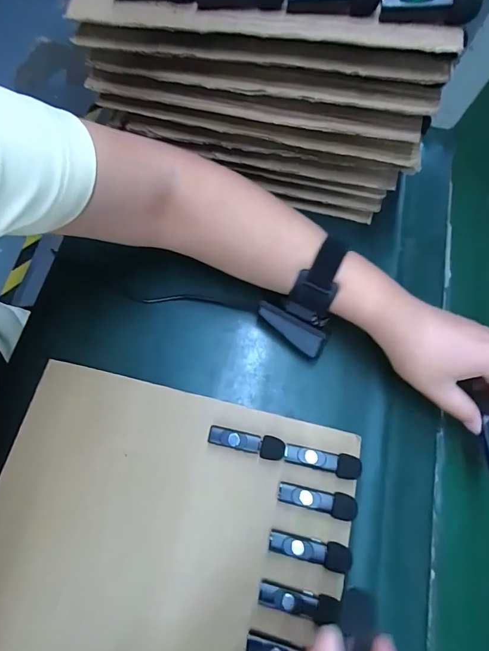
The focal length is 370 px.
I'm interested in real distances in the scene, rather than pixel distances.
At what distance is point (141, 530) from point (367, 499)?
0.669 feet

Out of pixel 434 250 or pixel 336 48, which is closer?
pixel 336 48

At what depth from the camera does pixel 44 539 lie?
13.18 inches

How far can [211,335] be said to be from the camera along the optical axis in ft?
1.228

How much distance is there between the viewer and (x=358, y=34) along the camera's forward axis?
252 mm

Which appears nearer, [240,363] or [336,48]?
[336,48]

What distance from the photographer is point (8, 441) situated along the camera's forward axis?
1.132 ft

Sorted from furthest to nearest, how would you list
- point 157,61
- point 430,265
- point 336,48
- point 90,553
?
point 430,265 > point 90,553 > point 157,61 > point 336,48

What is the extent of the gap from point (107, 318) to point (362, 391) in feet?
0.848

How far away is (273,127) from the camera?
1.056 feet

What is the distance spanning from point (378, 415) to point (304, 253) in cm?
16.9

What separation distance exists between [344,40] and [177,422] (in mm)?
342

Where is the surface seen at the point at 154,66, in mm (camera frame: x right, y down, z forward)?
(-74, -214, 297)

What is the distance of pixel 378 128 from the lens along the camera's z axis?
0.989 feet

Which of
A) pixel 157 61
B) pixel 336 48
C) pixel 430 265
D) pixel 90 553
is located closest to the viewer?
pixel 336 48

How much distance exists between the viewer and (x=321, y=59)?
10.70 inches

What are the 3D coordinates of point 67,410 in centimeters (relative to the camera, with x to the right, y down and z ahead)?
(-16.6, 8.0, 35.6)

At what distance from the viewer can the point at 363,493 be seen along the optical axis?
33.4 cm

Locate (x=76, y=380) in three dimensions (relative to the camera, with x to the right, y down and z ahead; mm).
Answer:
(-158, 51, 354)

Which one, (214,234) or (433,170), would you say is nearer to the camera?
(214,234)

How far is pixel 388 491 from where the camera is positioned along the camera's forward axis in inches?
13.31

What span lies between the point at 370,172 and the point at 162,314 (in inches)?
9.72

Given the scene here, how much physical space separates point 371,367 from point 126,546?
0.274 m
